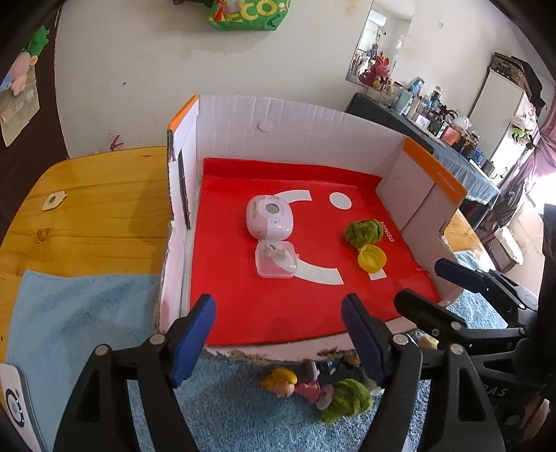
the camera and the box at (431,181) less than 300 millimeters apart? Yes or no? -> Yes
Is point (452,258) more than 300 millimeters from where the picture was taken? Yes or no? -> No
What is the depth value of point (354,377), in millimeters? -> About 135 millimeters
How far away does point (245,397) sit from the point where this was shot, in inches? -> About 4.7 inches
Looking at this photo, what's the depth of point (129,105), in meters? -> About 0.774 meters
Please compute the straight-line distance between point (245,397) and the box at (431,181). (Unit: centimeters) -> About 29.4 centimeters
